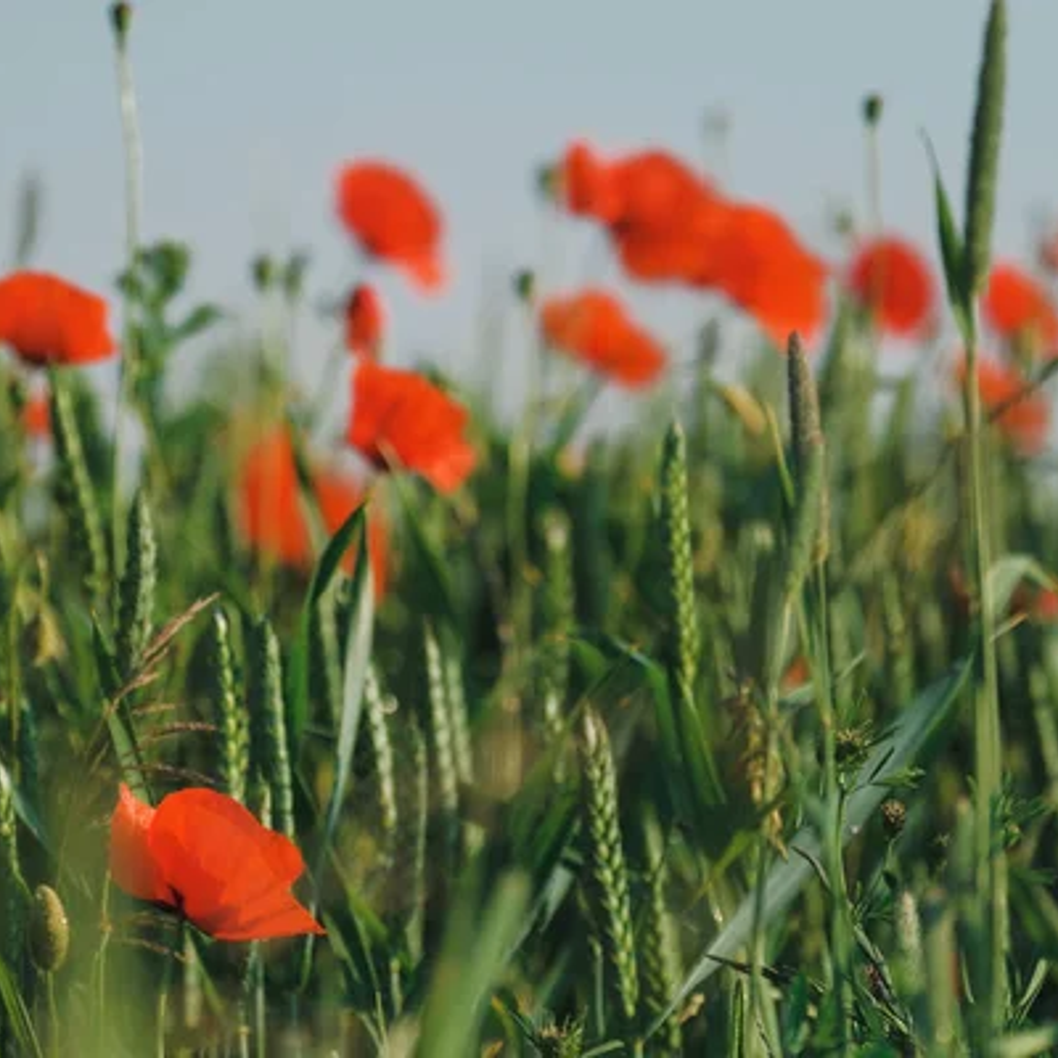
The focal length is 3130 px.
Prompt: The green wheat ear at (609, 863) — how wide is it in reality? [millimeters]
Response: That'd be about 10mm.

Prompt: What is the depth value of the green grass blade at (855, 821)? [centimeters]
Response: It's roughly 92.9cm from the lens.

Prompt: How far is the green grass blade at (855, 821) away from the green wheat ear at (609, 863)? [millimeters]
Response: 76mm

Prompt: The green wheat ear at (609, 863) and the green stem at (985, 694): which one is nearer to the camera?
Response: That's the green stem.

